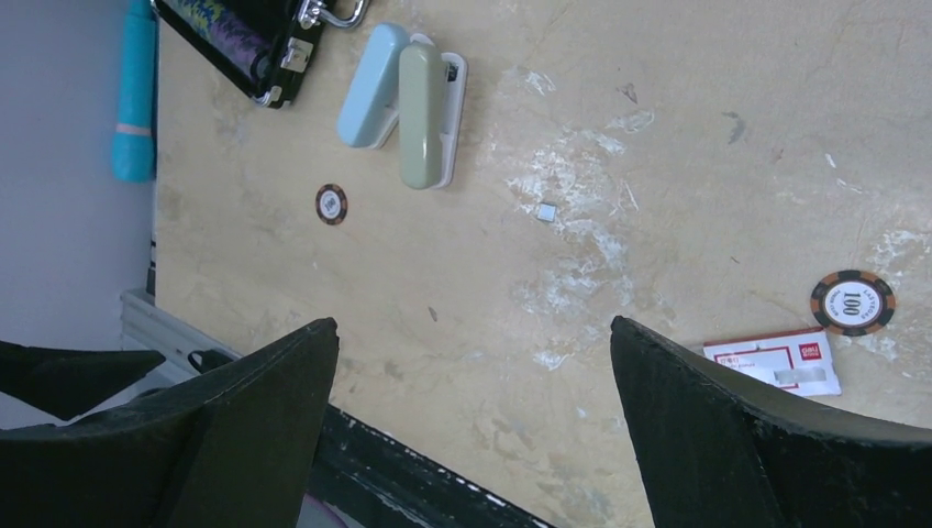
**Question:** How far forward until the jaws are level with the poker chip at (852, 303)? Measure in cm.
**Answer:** Roughly 9.4 cm.

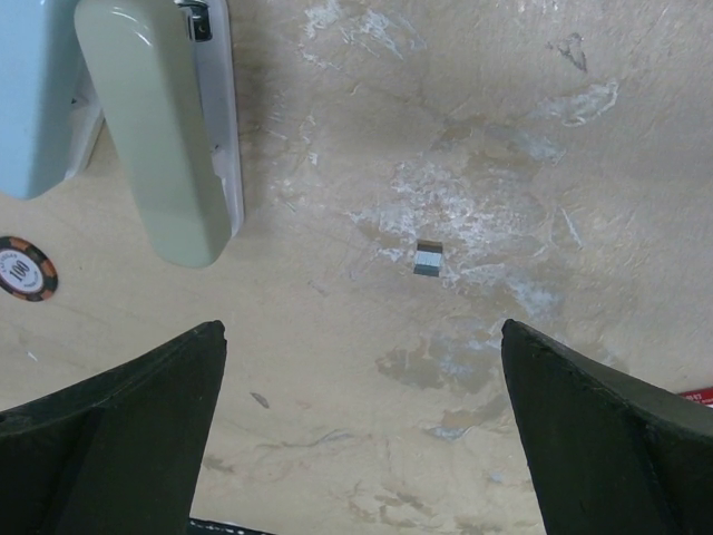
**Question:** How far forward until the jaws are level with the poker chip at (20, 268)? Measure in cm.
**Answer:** Roughly 9.9 cm.

